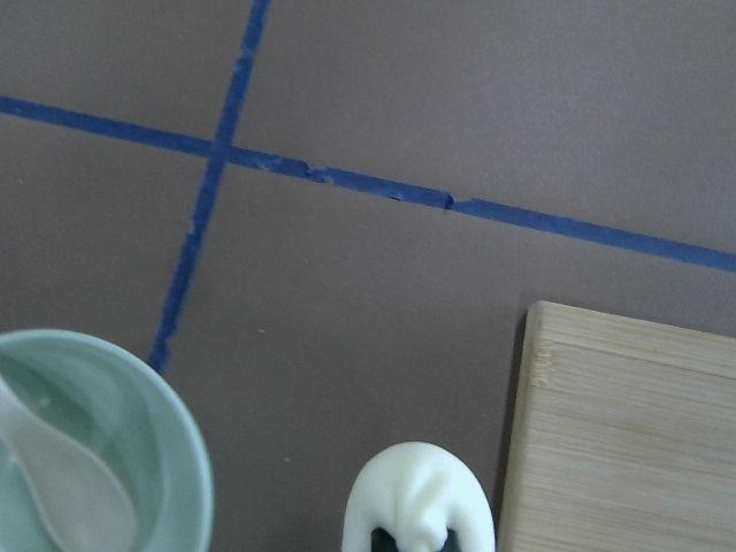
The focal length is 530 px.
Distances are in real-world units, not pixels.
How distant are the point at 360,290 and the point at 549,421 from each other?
11.1 centimetres

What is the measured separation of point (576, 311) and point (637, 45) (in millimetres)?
168

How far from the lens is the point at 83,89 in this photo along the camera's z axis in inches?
11.75

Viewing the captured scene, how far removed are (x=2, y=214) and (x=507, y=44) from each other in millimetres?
295

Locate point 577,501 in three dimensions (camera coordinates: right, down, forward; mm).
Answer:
(95, 104, 241)

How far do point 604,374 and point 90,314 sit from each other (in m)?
0.257

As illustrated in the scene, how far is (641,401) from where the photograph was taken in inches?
9.90

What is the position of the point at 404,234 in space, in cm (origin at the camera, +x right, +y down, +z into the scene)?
(1.9, -2.1, 28.3)

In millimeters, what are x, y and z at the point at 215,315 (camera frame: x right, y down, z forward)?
(-79, 21, 273)

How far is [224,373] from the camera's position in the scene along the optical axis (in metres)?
0.267

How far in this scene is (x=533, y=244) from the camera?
28.3cm

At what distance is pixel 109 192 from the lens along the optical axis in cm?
28.6

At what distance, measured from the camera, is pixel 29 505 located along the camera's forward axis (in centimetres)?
24.0

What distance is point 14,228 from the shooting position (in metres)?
0.281

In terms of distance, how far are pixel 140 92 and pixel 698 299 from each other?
32.3cm

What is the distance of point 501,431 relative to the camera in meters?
0.262

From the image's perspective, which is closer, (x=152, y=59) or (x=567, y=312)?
(x=567, y=312)

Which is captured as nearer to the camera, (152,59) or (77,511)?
(77,511)

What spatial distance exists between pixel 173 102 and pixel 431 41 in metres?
0.151

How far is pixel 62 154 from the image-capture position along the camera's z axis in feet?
0.953

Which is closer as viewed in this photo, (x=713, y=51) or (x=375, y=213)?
(x=375, y=213)
